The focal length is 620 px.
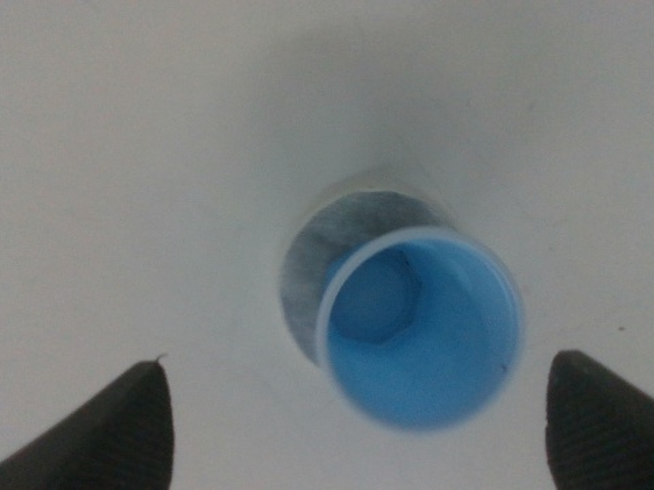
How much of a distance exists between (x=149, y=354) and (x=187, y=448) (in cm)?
4.5

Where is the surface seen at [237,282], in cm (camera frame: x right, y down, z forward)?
(-3.9, 1.6, 27.0)

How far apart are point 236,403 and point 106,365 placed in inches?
2.26

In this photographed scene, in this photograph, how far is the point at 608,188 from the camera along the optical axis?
0.28 m

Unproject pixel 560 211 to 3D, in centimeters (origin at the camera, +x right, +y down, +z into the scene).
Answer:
(10.6, -1.5, 27.8)

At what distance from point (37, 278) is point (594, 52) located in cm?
26.0

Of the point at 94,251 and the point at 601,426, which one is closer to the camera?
the point at 601,426

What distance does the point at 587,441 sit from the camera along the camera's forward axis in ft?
0.33

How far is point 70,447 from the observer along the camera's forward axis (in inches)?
3.39

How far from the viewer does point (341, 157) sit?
27.0cm

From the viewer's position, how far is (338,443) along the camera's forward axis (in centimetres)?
28.0

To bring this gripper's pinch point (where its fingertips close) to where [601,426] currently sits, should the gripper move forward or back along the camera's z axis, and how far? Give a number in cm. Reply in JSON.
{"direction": "back", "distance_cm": 2.4}

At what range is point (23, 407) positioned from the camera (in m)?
0.27

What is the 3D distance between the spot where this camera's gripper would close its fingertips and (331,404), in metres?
0.17

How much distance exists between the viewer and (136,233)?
0.867 feet

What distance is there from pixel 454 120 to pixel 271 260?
0.333 ft

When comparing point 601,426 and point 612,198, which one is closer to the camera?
point 601,426

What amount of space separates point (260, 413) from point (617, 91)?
0.21 m

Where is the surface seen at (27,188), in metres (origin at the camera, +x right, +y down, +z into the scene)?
(-0.123, -0.023, 0.258)

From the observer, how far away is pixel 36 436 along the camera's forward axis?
0.872ft

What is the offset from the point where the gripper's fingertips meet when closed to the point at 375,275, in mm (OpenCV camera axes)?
(14, -16, 153)

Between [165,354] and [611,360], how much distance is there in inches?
8.01

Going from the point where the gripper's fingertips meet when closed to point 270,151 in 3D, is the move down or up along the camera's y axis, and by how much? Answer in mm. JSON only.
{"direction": "up", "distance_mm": 70}

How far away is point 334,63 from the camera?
0.27 metres

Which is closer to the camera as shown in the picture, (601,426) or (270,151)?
(601,426)
